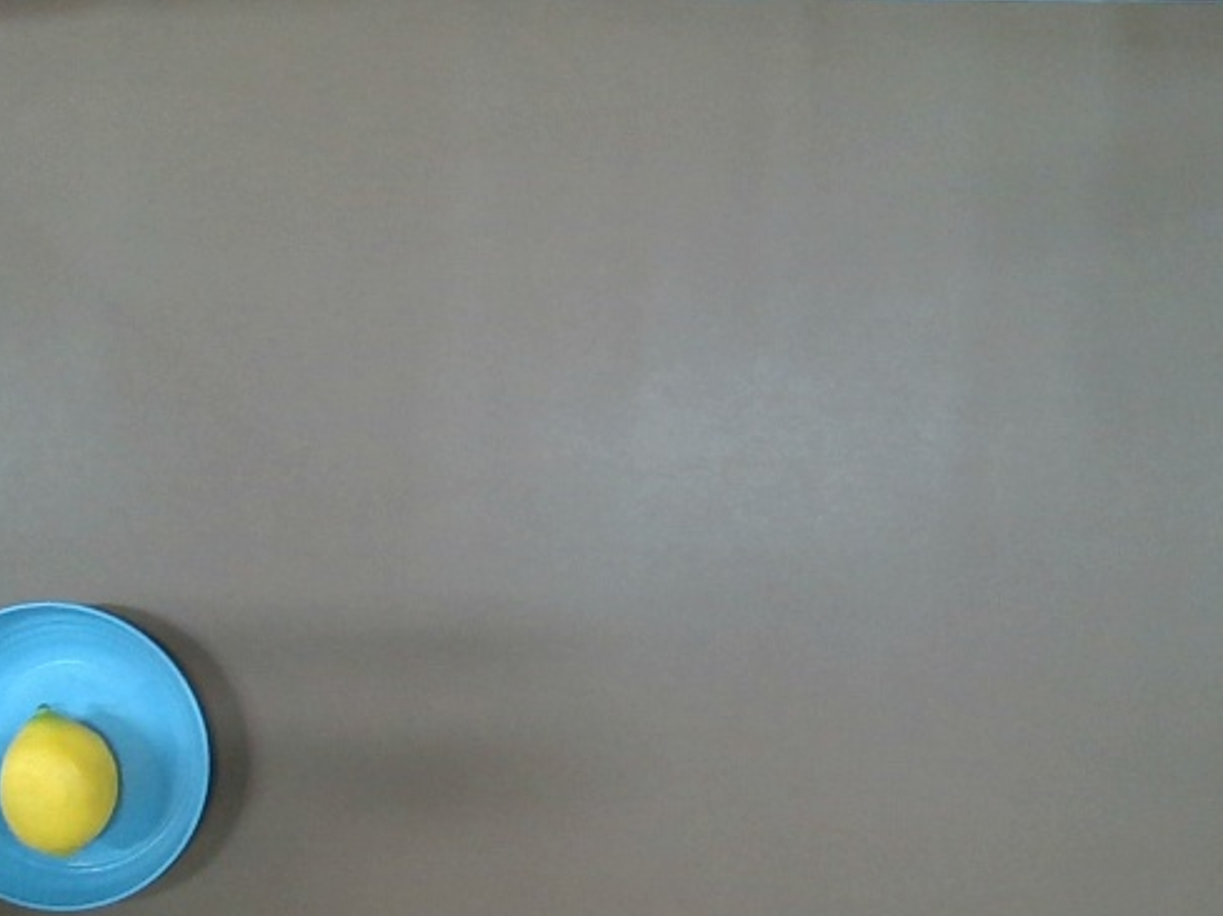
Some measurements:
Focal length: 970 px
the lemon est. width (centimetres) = 6.7
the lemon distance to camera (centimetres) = 57.5
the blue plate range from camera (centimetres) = 62.2
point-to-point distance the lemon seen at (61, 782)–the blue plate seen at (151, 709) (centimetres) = 7.0
